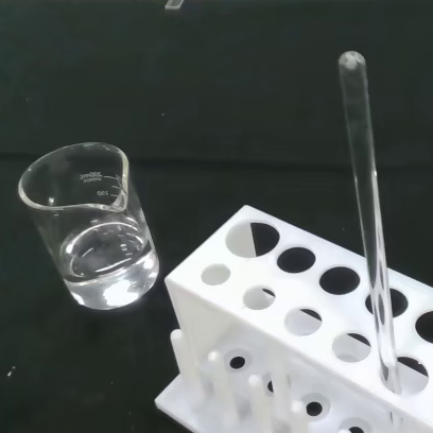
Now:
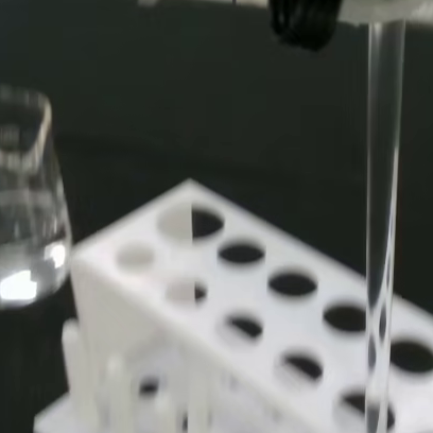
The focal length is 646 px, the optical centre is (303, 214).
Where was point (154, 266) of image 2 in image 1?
[229, 277]
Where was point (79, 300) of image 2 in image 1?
[177, 310]
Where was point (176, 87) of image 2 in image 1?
[214, 90]
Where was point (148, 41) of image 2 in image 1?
[181, 46]
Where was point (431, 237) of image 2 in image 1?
out of view
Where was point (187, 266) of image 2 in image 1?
[255, 274]
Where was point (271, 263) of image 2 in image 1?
[320, 265]
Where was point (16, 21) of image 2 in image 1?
[63, 44]
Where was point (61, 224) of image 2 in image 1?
[146, 242]
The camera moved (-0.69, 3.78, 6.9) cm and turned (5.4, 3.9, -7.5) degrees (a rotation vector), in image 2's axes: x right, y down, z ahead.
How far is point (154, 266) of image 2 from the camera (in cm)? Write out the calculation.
In image 1: (229, 277)
Lens distortion: small
With the camera's turn undone = (229, 277) rotated by (-5.4, -3.9, 7.5) degrees = (171, 327)
Disparity in y = 327 − 266 = 61 px
Pixels from centre = 327 − 214 = 113 px
Depth = (focal length × move down − pixels from centre × move ahead) / disparity = (646 × 3.78 − 113 × 6.9) / 61 = (2441.88 − 779.7) / 61 = 1662.18 / 61 = 27.2 cm
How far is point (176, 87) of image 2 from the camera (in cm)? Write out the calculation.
In image 1: (214, 90)
Lens distortion: small
With the camera's turn undone = (214, 90) rotated by (-5.4, -3.9, 7.5) degrees = (183, 138)
Disparity in y = 138 − 87 = 51 px
Pixels from centre = 138 − 214 = -76 px
Depth = (focal length × move down − pixels from centre × move ahead) / disparity = (646 × 3.78 − (-76) × 6.9) / 51 = (2441.88 − (-524.4)) / 51 = 2966.28 / 51 = 58.2 cm
